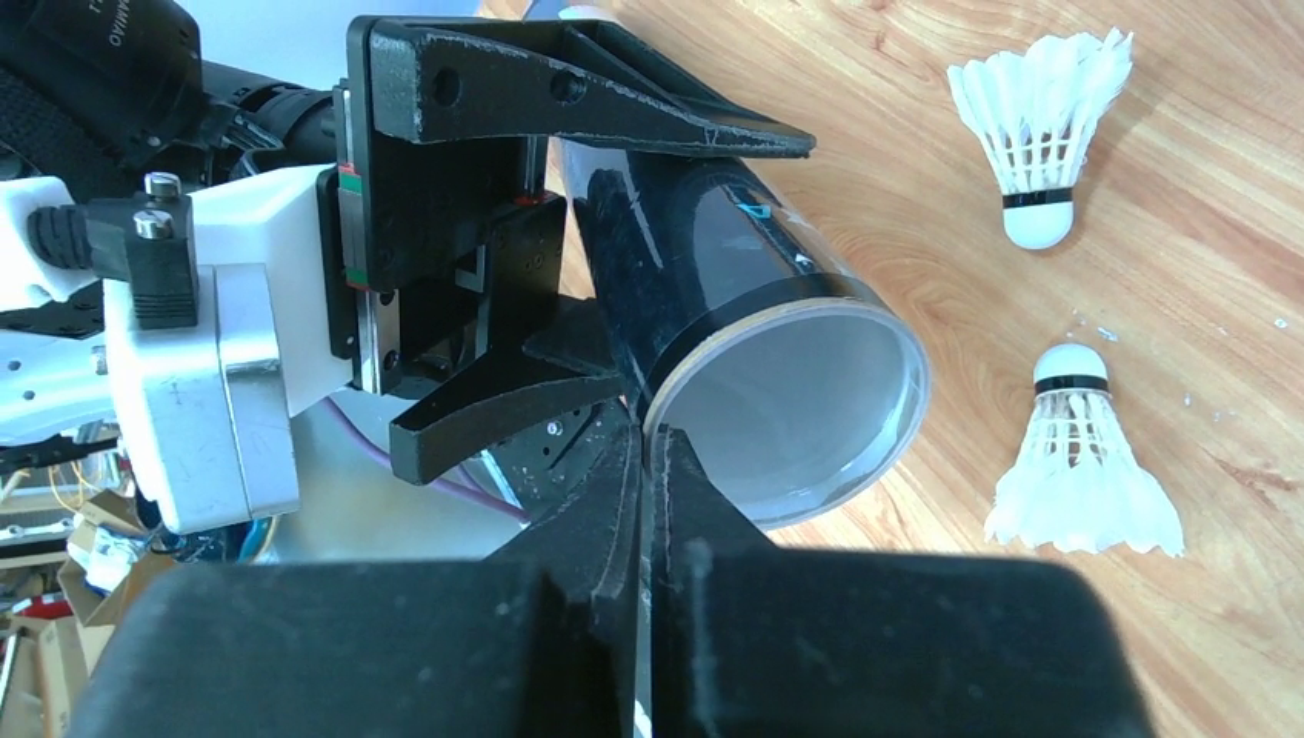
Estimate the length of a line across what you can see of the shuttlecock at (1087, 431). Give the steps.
True size ≈ 8.0 cm
Opposite edges: (1084, 551), (1090, 350)
Size in pixels = √((1090 − 1084)² + (551 − 350)²) = 201 px
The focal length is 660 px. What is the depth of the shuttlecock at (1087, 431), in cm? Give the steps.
Depth = focal length × true size ÷ size in pixels = 660 × 8.0 ÷ 201 = 26.3 cm
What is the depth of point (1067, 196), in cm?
27.3
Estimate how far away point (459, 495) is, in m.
0.532
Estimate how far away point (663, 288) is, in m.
0.154
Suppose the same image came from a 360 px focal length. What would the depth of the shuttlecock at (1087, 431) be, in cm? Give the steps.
Depth = focal length × true size ÷ size in pixels = 360 × 8.0 ÷ 201 = 14.3 cm
